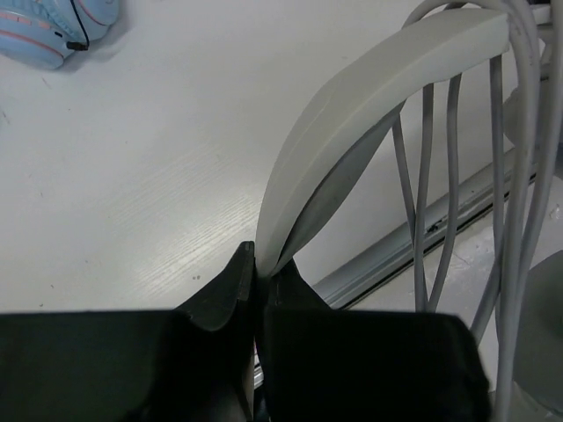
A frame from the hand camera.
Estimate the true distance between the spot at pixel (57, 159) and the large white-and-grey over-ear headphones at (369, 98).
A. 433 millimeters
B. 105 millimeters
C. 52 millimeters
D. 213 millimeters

A.

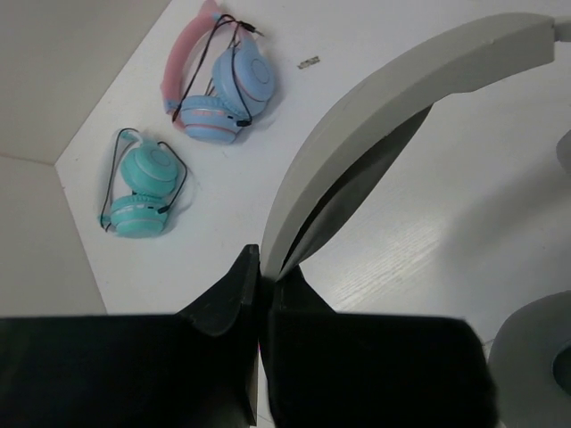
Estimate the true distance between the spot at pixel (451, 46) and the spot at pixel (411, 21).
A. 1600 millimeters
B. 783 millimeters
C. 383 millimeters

C.

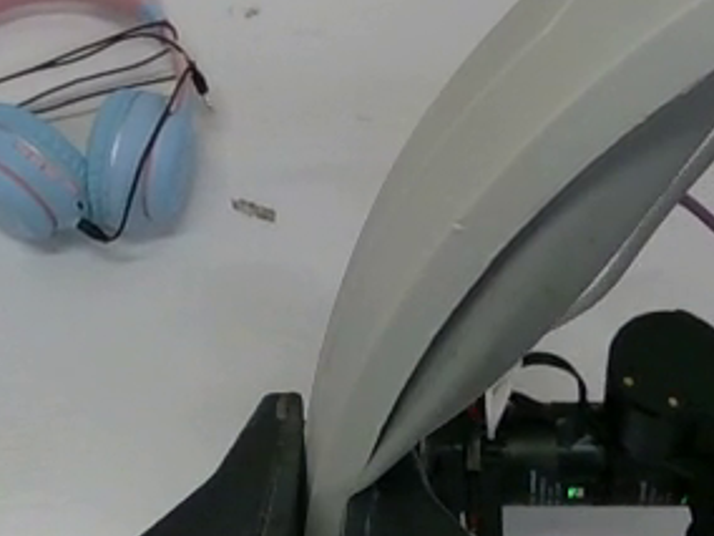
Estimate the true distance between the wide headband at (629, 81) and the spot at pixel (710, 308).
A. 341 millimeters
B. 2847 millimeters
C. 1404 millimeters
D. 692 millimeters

D.

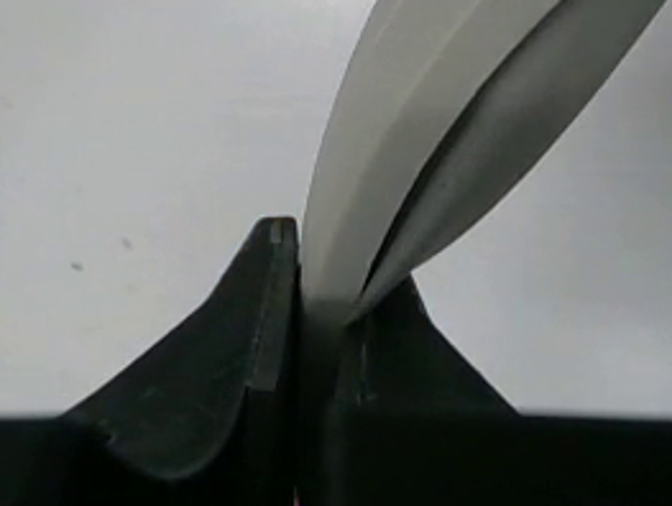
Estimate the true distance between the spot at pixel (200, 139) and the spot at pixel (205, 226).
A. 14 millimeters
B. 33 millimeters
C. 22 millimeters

B.

